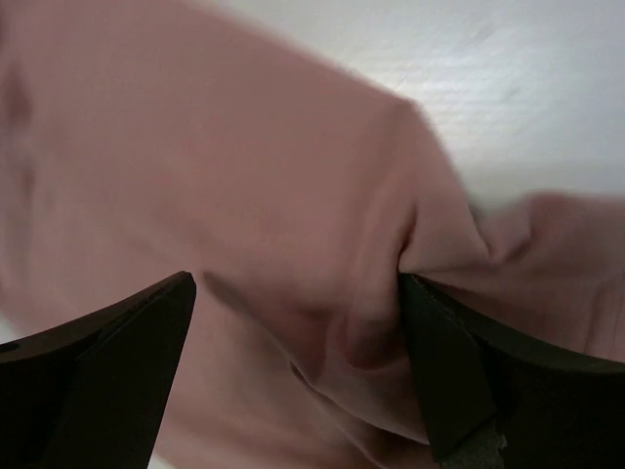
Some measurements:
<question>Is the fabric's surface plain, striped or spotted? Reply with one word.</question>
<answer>Plain</answer>
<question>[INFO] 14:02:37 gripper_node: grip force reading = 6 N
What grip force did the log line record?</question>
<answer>6 N</answer>
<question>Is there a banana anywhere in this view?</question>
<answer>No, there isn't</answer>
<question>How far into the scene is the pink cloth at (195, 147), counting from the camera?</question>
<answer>From the viewpoint of this photo, the pink cloth at (195, 147) is 6.5 inches away.</answer>
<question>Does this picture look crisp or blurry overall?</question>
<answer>Blurry overall</answer>
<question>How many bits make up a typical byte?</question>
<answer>Eight bits</answer>
